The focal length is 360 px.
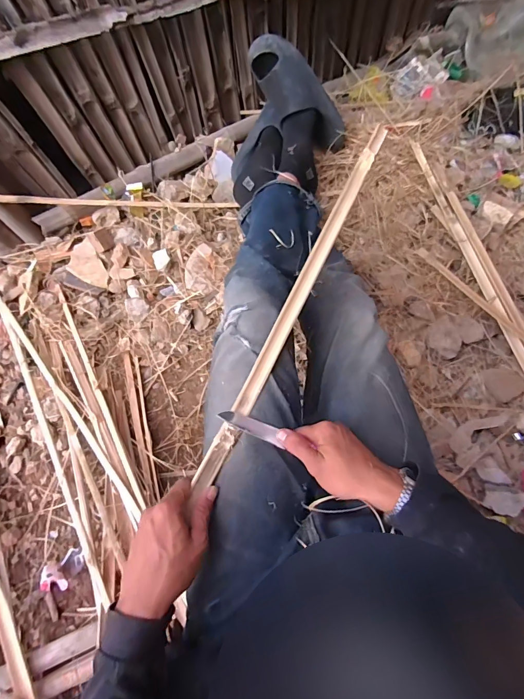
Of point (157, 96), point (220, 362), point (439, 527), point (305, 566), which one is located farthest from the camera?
point (157, 96)

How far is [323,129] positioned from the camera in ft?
2.66

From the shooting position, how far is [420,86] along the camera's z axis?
3.100 ft

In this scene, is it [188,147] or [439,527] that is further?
[188,147]

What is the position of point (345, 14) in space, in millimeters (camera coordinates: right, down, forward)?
(206, -827, 844)

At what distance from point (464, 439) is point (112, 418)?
71.7 cm

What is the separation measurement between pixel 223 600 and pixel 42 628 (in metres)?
0.55

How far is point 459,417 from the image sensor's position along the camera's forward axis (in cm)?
74.8

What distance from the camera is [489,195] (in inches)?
33.23

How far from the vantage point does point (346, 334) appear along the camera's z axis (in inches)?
21.53

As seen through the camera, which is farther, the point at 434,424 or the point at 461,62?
the point at 461,62

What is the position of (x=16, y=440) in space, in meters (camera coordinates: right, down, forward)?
(-0.518, 0.191, 0.787)

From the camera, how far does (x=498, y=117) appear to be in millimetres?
859

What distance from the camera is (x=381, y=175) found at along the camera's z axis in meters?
0.85

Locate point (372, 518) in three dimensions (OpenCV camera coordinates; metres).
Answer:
(0.133, 0.200, 0.427)

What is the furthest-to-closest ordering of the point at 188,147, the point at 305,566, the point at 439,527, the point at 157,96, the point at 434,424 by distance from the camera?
1. the point at 188,147
2. the point at 157,96
3. the point at 434,424
4. the point at 305,566
5. the point at 439,527

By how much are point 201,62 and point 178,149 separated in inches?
7.41

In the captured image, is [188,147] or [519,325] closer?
[519,325]

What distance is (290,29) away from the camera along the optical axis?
793mm

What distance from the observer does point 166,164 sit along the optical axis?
2.803ft

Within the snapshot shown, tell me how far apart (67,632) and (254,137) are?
111.9 centimetres

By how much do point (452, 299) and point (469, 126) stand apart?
477mm

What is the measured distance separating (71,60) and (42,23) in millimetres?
69
